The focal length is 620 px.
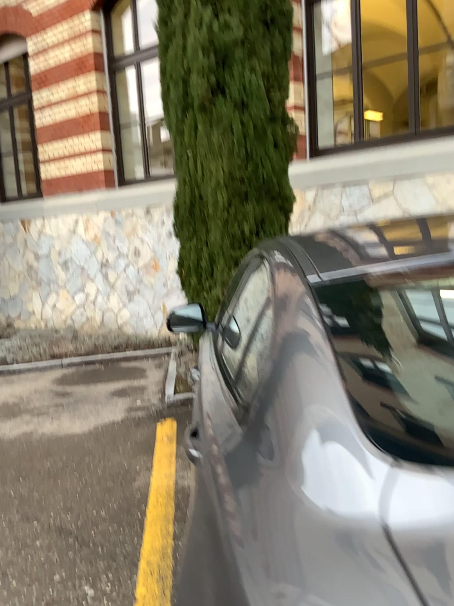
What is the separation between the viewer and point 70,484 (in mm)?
3646

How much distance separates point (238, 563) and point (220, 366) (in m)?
0.90

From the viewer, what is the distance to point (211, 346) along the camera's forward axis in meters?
2.02

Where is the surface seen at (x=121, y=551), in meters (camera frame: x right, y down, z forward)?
(-0.49, 1.14, 2.82)

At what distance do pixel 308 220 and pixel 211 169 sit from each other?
10.8 ft

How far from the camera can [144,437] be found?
171 inches

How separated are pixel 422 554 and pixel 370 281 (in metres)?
0.70

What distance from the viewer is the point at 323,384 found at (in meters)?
1.04

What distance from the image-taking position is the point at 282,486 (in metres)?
0.95

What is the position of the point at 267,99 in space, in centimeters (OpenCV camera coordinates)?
(32, -158, 487)

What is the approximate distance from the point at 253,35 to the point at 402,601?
4.83 meters

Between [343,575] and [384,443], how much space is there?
208 mm

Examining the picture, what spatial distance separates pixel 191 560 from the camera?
1200 millimetres

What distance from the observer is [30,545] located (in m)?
2.93

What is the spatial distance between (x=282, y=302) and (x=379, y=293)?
27 centimetres

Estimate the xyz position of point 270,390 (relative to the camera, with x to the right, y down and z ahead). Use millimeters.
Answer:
(84, 167, 1189)

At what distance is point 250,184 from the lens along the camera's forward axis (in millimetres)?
4950

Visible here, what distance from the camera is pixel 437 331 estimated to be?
1.18 meters
